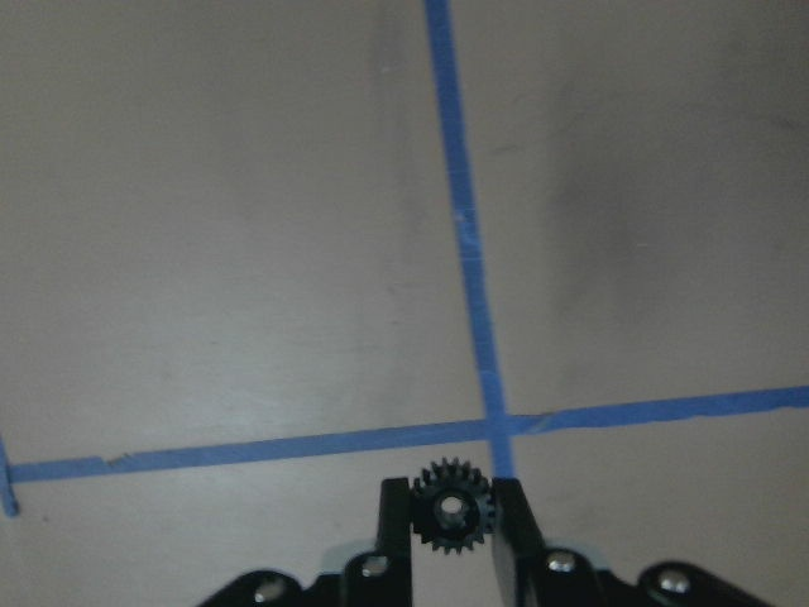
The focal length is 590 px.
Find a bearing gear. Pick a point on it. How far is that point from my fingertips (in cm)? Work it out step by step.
Where the fingertips would meet: at (450, 516), depth ≈ 16.0 cm
Bearing gear: at (453, 505), depth ≈ 15.0 cm
Ahead = object depth - fingertip depth = 15.0 - 16.0 = -1.0 cm
Right of the fingertips ≈ 0.0 cm
Down from the fingertips ≈ -0.7 cm
Straight-line distance = √(ahead² + right² + down²) = √((-1.0)² + 0.0² + (-0.7)²) = 1.2 cm
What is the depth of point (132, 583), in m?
0.293
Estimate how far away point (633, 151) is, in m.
0.237
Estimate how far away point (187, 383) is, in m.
0.271
